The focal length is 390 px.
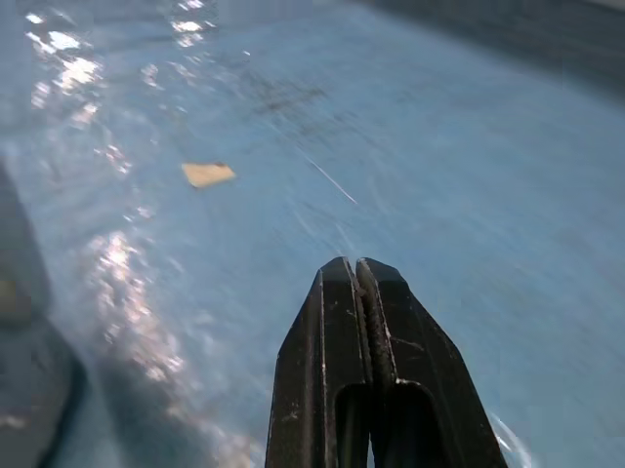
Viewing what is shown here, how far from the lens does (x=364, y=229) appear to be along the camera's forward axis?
0.610ft

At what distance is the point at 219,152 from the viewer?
233mm

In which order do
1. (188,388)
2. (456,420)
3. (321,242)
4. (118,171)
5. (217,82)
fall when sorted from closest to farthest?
(456,420), (188,388), (321,242), (118,171), (217,82)

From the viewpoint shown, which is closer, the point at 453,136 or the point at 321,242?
the point at 321,242

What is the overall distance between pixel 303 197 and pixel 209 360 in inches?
3.75

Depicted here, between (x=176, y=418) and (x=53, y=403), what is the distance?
4.4 centimetres

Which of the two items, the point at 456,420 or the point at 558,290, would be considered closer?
the point at 456,420

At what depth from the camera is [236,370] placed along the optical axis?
141 millimetres

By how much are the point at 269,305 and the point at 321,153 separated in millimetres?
107

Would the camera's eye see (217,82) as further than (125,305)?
Yes

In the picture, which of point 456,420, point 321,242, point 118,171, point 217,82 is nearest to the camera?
point 456,420

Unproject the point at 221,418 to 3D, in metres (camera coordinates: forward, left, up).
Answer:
(0.130, 0.029, -0.062)

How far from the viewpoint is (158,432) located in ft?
0.420

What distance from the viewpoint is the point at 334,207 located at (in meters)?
0.197

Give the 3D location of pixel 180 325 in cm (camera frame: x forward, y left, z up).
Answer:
(15.5, 5.1, -3.6)

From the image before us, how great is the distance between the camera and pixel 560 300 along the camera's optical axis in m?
0.157

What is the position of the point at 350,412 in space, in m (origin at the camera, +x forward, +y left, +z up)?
(0.060, -0.007, -0.028)

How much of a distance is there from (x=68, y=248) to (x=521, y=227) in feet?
0.718

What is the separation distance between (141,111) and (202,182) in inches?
3.91

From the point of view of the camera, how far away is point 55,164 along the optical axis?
0.229 m

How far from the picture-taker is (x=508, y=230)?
0.183 metres

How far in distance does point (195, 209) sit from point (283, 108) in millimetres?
110

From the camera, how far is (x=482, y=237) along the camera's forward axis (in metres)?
0.180
